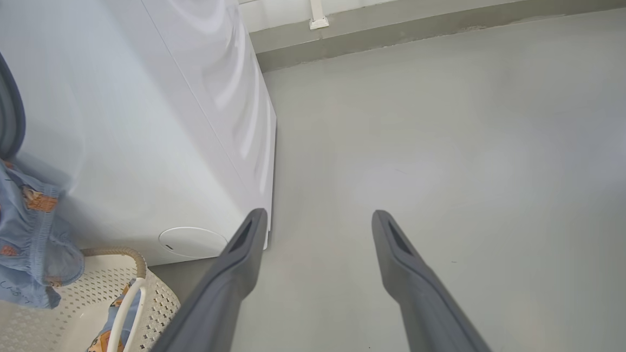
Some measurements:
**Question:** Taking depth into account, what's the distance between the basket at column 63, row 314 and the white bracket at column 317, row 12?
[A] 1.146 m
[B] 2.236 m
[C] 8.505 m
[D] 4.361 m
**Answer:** [A] 1.146 m

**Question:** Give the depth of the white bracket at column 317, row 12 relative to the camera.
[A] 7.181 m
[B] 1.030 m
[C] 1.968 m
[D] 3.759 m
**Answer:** [B] 1.030 m

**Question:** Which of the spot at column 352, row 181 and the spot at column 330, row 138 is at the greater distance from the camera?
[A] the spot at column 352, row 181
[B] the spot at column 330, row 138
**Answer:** [B] the spot at column 330, row 138

